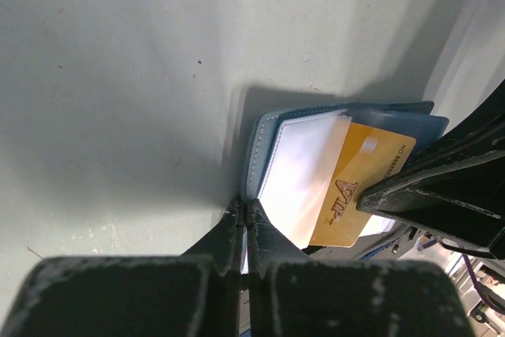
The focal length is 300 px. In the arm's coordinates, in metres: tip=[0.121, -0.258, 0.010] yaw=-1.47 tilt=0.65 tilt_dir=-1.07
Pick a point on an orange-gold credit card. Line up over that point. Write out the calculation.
Orange-gold credit card: at (376, 150)
Going straight down, the gripper lands at: (240, 201)
Error right in the image: about 0.082 m
Error up in the image: about 0.009 m
Image right, in the arm's axes = (cos(yaw), sin(yaw)) = (cos(-1.47), sin(-1.47)) = (0.101, -0.995)
Image up, in the arm's axes = (-sin(yaw), cos(yaw)) = (0.995, 0.101)
Move = error right * image right + error up * image up = 0.082 * (0.101, -0.995) + 0.009 * (0.995, 0.101) = (0.017, -0.081) m
Goal = tip + move = (0.121, -0.258) + (0.017, -0.081) = (0.138, -0.339) m
Length of the move = sqrt(0.017^2 + (-0.081)^2) = 0.083 m
Already lined up (within 0.02 m)? 0.083 >= 0.02, so no
